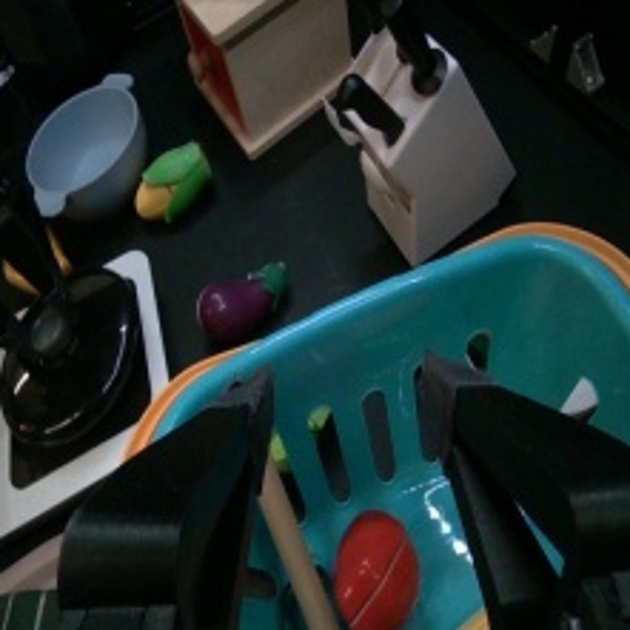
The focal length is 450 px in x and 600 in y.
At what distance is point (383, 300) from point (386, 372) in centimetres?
3.9

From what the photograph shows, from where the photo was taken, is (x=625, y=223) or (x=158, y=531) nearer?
(x=158, y=531)

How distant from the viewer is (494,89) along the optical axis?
48.8 centimetres

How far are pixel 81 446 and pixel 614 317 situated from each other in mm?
372

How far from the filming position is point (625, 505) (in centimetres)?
7.0

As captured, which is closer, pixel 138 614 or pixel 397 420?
pixel 138 614

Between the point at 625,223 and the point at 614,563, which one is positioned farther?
the point at 625,223

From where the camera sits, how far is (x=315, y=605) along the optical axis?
22.8 cm

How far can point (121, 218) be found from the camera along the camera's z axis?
0.508m

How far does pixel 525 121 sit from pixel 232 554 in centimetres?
46.6

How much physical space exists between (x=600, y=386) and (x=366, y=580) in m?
0.143

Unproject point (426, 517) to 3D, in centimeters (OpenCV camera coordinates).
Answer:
(7.6, 10.3, 30.0)

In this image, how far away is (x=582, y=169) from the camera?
0.417 meters

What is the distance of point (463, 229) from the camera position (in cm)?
39.8

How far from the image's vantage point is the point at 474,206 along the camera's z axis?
39.0 cm

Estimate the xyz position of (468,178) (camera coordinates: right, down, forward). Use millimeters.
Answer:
(127, -85, 368)

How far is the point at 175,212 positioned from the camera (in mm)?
478

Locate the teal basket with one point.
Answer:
[503, 363]
